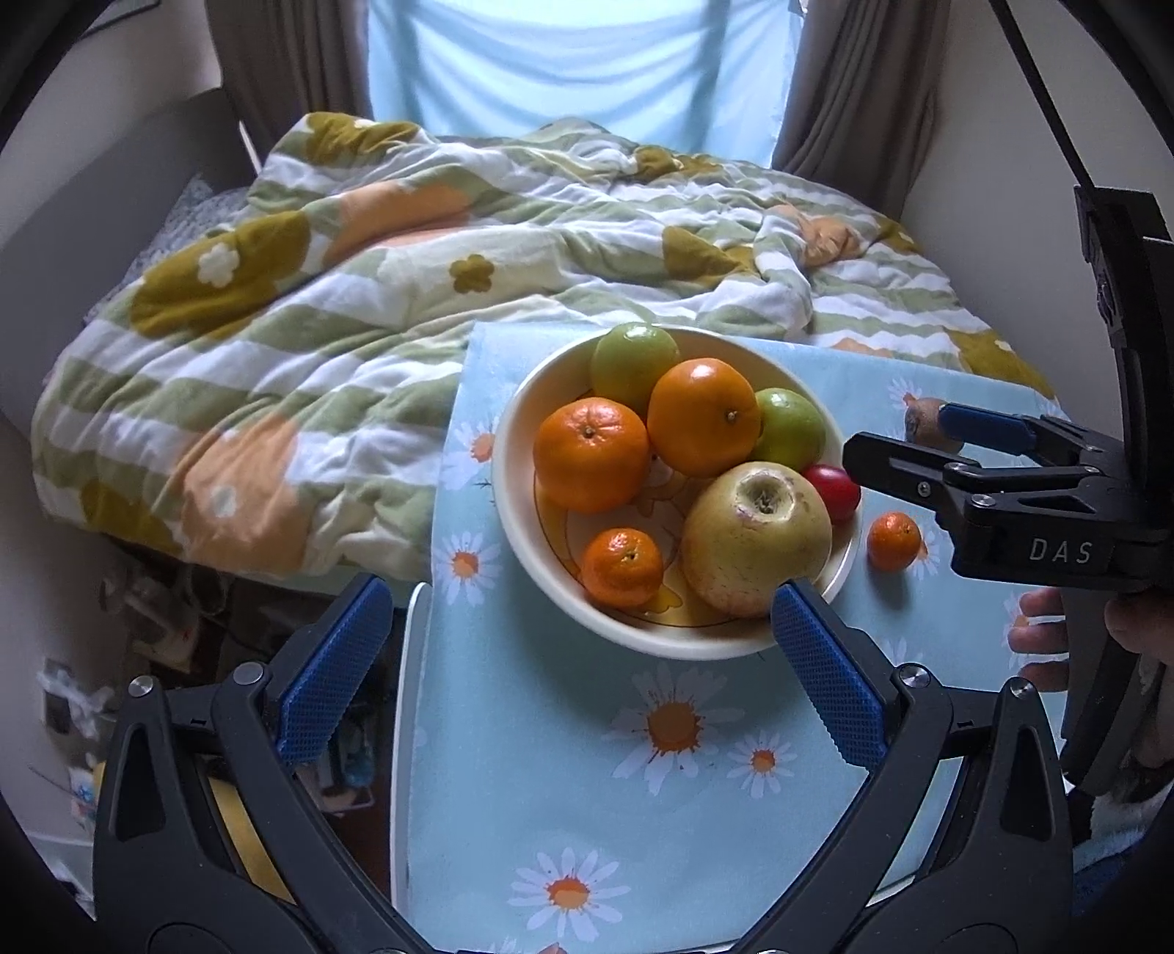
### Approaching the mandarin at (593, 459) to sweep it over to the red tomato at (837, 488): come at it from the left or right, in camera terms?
Left.

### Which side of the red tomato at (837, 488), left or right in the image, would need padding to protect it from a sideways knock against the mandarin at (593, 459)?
Left.

